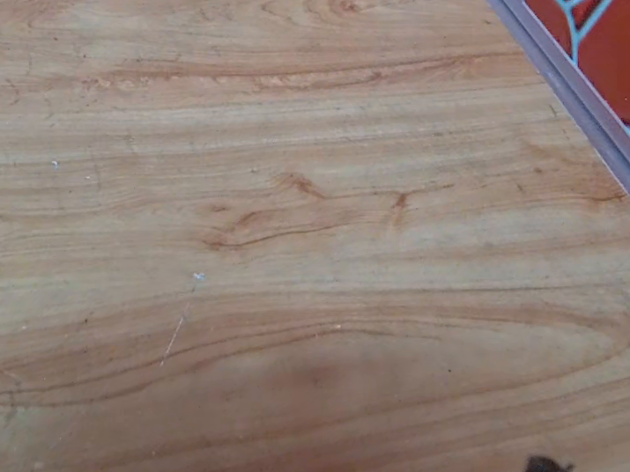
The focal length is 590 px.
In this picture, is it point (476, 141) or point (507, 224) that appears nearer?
point (507, 224)

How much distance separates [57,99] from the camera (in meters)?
0.237

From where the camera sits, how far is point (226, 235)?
21.9 cm

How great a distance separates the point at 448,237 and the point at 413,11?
0.142 meters

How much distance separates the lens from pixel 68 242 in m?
0.203

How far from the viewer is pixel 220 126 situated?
0.248 meters

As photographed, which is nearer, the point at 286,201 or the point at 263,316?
the point at 263,316

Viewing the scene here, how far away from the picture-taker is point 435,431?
19.7cm

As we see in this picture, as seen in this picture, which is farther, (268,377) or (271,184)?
(271,184)

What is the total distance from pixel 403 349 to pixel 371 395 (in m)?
0.020

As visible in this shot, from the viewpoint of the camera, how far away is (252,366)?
19.5cm

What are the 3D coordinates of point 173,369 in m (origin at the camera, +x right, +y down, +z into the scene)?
(-0.046, 0.038, 0.188)

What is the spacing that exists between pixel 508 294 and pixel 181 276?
0.119 meters

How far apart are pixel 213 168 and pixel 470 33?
0.169 m

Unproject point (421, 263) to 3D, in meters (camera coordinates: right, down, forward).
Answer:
(0.037, 0.008, 0.231)

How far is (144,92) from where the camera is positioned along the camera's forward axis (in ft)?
0.820

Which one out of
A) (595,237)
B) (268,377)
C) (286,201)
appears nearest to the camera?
(268,377)

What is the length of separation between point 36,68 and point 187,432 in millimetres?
165

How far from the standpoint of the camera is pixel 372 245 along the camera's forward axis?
0.757ft

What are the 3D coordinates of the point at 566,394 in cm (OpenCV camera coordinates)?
(7.9, 4.6, 21.5)

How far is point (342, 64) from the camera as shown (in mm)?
287

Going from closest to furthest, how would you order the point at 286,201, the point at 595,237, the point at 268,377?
the point at 268,377
the point at 286,201
the point at 595,237

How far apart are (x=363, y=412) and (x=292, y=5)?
20.1 centimetres
